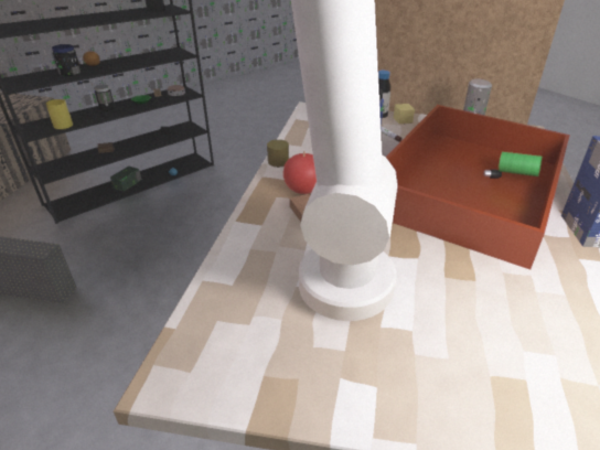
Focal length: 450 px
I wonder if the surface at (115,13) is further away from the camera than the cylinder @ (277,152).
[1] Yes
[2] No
[1] Yes

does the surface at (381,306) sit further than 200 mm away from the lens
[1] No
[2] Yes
[2] Yes

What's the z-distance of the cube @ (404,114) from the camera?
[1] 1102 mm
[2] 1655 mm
[1] 1102 mm

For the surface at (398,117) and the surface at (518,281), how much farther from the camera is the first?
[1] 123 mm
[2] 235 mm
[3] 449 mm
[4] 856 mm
[3] 449 mm

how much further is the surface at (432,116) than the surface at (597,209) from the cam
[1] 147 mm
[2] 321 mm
[2] 321 mm

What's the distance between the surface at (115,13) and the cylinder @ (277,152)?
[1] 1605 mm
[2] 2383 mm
[1] 1605 mm

